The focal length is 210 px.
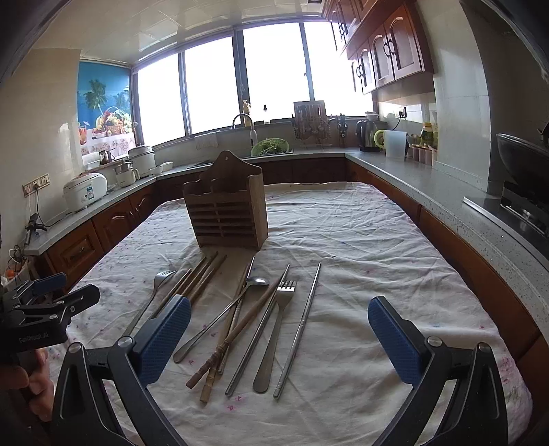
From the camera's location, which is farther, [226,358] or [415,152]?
[415,152]

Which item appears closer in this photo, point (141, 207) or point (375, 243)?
point (375, 243)

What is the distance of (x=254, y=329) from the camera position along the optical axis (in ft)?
0.767

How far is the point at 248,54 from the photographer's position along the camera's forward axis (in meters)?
1.545

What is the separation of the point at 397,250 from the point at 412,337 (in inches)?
12.27

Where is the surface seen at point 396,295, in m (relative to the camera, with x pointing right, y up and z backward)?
(0.158, -0.081, -0.246)

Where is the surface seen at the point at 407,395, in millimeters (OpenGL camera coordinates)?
(118, -147, -124)

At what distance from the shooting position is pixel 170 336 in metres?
0.077

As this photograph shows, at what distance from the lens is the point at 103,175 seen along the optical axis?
131.7cm

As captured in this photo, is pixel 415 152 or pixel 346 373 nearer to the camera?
pixel 346 373

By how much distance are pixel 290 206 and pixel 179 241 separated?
31.1 cm

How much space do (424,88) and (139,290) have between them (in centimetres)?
154.6

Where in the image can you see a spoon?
[258,281]

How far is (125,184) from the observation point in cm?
133.2

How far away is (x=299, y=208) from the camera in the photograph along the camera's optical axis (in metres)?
0.567

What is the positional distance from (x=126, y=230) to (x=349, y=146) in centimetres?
181.9

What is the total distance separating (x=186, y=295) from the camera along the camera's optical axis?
0.295 meters

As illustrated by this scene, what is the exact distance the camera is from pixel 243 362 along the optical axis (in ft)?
0.625
